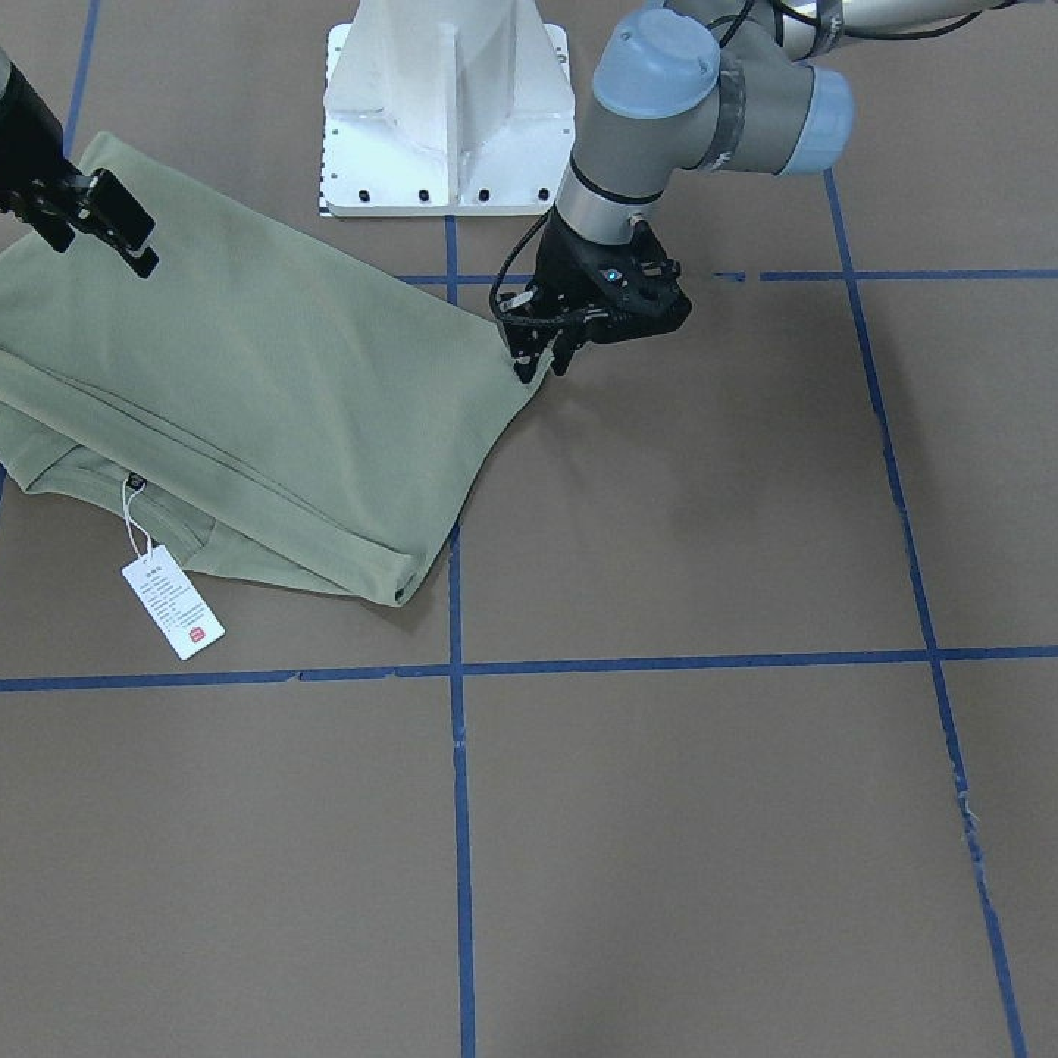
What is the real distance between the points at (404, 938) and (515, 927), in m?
0.082
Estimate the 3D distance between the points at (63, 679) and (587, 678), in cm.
42.3
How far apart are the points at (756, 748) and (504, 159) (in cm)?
64.2
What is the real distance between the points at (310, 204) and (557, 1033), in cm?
79.5
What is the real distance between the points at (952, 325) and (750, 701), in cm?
45.5
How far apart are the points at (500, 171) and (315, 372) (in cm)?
30.1
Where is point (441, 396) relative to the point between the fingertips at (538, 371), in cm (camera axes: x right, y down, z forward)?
-8.8, 2.6, -1.9
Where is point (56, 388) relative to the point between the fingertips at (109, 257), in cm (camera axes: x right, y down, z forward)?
-8.2, 9.5, 8.4
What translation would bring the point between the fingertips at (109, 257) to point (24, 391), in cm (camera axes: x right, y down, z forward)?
-11.1, 9.8, 8.3
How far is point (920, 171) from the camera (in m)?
1.083
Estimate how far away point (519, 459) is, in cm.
91.9
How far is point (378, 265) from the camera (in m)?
1.002
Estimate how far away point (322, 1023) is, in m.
0.721
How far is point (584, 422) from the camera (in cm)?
94.1
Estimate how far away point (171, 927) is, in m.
0.747
